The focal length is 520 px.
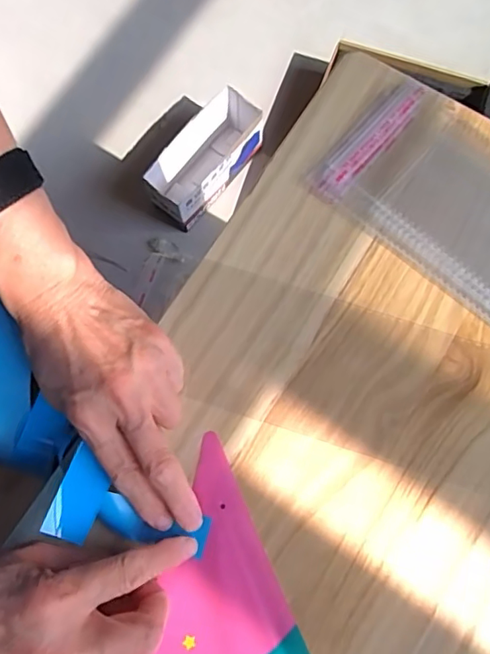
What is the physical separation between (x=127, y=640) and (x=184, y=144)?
29.78 inches

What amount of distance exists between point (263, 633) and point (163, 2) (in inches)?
43.05

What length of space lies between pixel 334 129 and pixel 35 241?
0.212 metres

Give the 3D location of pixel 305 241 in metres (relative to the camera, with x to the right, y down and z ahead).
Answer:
(0.040, -0.056, 0.347)

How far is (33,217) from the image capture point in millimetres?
279

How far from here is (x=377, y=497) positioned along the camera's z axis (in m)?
0.304

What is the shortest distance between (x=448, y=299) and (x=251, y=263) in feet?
0.420

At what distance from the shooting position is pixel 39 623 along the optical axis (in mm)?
231

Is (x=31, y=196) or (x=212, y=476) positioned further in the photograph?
(x=212, y=476)

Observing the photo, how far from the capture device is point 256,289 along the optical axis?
0.340 m

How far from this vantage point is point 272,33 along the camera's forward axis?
99.4cm

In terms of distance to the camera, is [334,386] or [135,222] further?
[135,222]

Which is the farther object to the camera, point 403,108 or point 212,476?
point 403,108

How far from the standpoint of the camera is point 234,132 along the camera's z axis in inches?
36.56

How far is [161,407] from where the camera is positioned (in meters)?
0.290

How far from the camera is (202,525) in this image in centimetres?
30.3

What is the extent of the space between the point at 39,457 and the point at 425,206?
0.995 feet

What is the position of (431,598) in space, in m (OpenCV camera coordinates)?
(0.106, 0.154, 0.290)

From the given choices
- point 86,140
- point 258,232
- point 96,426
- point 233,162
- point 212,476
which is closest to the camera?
point 96,426

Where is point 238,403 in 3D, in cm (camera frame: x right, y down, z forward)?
(-0.4, 4.7, 32.0)

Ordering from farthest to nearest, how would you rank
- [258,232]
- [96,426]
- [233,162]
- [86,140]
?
1. [86,140]
2. [233,162]
3. [258,232]
4. [96,426]

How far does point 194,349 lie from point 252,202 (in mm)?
107

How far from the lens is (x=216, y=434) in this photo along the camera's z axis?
0.315 m
